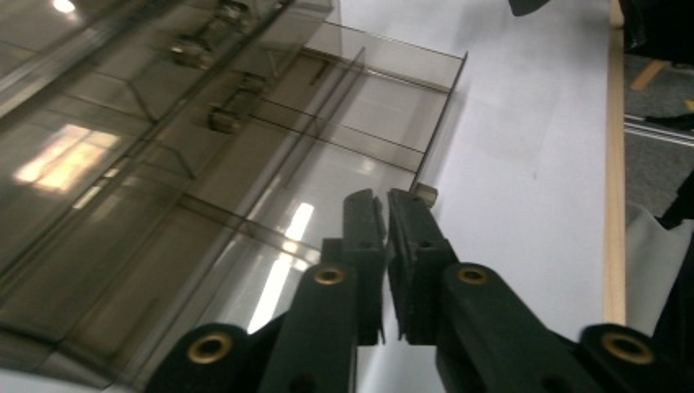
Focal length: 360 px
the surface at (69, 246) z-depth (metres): 0.108
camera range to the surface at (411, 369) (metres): 0.147
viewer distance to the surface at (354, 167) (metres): 0.205
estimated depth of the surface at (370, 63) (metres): 0.258
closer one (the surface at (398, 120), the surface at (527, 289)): surface at (527, 289)
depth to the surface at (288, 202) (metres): 0.191
